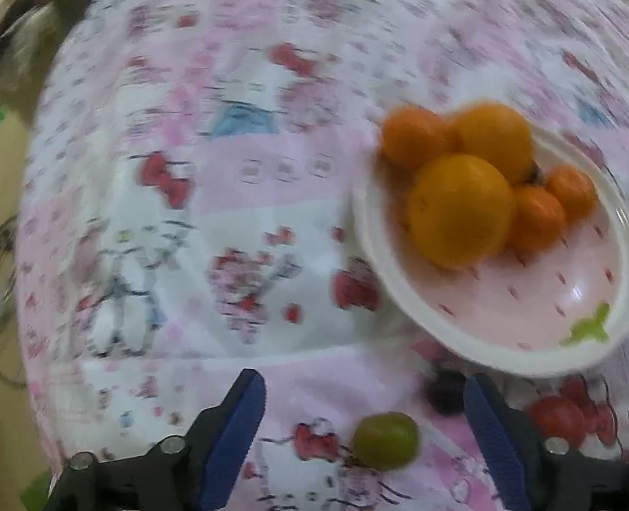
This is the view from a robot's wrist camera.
### Along the viewing direction, how far away is the spot at pixel [443, 263] (meters)?
0.169 m.

### Tell me which of the spot at pixel [197, 155] and the spot at pixel [222, 386] sits nearer to the lens.
The spot at pixel [222, 386].

### distance from the spot at pixel [426, 503] to the spot at pixel [388, 178] (meters)?
0.184 m.

